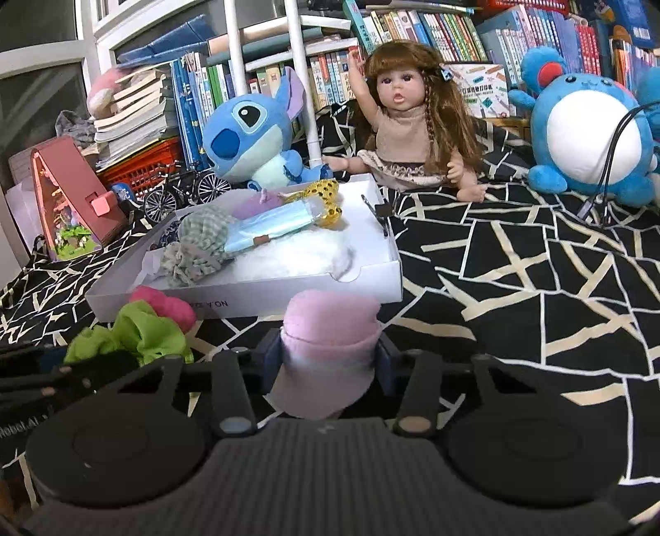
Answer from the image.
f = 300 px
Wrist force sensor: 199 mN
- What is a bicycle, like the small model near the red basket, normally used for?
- Riding from place to place
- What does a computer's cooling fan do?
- It moves air past the hot parts to keep the computer from overheating.
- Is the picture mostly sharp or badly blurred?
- Mostly sharp
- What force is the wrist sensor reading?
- The wrist sensor reads 199 mN.
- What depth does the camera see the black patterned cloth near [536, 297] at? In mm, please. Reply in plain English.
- 188mm, roughly.
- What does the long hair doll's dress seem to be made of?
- The doll's dress seems to be made of fabric.
